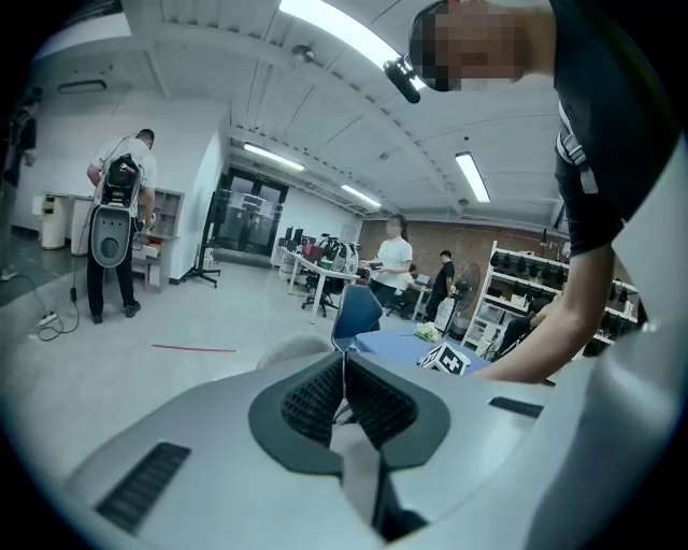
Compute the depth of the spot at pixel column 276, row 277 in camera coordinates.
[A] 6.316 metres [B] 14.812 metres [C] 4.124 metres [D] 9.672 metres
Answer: C
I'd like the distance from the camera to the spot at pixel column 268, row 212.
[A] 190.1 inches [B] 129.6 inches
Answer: A
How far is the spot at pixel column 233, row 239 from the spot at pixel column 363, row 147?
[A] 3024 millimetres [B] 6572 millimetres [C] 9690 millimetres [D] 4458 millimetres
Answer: D
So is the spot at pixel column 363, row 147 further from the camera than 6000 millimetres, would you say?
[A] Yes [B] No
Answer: B
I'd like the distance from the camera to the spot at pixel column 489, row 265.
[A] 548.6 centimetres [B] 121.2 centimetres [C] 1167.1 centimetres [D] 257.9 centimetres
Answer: D
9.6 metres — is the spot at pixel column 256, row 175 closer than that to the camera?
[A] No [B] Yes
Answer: B
